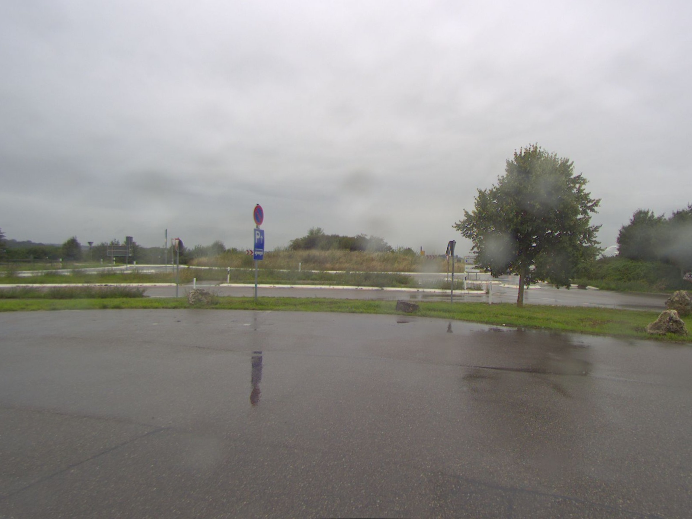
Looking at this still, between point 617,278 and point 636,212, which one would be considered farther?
point 636,212

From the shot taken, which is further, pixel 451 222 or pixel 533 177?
pixel 451 222

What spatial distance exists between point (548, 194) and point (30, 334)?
13.8 meters

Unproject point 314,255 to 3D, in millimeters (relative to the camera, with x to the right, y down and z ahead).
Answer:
(-3626, -413, 49447)

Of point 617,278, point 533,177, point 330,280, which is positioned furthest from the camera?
point 617,278

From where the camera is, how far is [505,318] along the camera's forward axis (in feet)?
33.8

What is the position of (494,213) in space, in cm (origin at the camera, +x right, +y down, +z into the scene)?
(518, -152, 1463)

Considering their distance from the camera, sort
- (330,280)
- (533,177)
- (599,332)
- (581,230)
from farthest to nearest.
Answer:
(330,280), (581,230), (533,177), (599,332)

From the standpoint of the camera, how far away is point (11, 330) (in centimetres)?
781

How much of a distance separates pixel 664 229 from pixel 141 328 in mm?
36829

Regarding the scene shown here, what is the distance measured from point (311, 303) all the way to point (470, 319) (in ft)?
14.6

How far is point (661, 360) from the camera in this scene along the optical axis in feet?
21.0

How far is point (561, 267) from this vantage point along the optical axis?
14.7 meters

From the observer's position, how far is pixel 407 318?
11737mm

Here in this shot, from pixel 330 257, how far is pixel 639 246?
31.3 m

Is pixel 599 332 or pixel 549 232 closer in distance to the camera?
pixel 599 332

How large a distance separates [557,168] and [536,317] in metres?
6.88

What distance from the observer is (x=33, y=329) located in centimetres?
791

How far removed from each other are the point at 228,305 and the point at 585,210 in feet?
41.3

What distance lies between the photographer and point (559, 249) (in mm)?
14054

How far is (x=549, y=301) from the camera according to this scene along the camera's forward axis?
1939 cm

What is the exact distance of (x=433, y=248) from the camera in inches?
2012

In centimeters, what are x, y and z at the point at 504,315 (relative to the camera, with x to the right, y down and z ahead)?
(412, 139, 1089)
